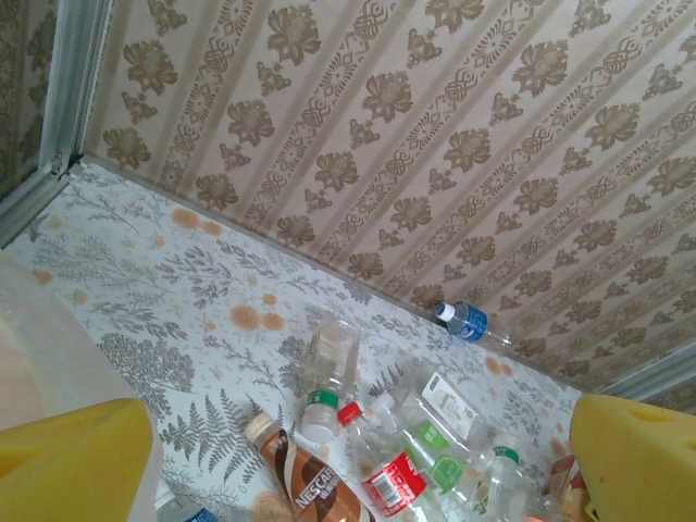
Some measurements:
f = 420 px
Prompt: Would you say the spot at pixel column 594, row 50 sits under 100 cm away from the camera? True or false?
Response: true

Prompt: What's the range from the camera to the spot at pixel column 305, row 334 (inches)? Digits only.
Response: 24.1

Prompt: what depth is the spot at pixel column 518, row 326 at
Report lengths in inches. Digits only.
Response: 33.9

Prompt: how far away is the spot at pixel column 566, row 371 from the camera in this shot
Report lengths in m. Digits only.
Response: 0.959

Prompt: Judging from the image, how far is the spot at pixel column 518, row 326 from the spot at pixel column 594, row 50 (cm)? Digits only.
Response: 52.4

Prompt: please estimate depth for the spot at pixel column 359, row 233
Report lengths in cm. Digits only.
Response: 71.6

